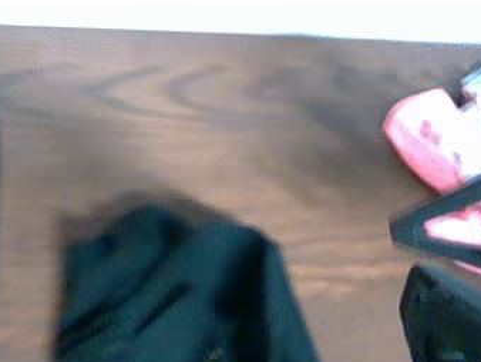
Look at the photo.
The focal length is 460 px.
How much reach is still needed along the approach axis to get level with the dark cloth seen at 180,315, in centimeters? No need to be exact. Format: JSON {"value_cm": 18}
